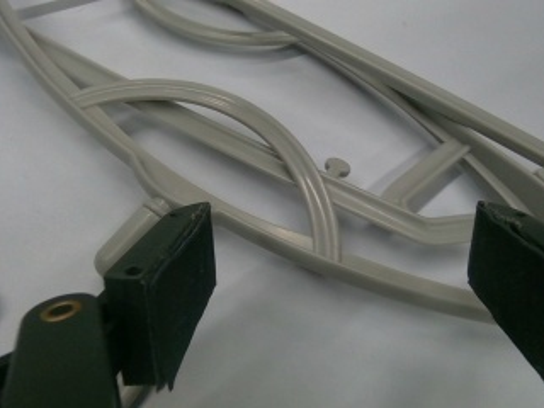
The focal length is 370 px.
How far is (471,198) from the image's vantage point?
0.149 meters

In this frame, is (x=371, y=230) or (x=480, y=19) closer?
(x=371, y=230)

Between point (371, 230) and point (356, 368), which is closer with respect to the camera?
point (356, 368)

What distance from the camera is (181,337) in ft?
0.254

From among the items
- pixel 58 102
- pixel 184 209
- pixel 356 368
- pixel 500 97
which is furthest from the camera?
pixel 500 97

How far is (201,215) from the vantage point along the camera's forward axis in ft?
0.297

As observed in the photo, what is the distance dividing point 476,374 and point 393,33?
18.7cm

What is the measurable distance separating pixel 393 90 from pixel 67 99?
144 mm

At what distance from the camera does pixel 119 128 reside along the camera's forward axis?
6.00 inches

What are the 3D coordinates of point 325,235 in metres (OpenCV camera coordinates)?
(0.019, 0.011, 0.129)

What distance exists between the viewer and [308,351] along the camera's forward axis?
117 millimetres

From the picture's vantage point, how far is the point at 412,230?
0.131 metres

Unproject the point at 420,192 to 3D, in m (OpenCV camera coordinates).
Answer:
(0.062, -0.005, 0.149)

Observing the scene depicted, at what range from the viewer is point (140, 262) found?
71mm

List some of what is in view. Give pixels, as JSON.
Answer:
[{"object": "hangers", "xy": [301, 196]}]

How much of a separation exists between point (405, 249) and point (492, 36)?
0.168 m

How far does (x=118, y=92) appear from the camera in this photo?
0.159 meters
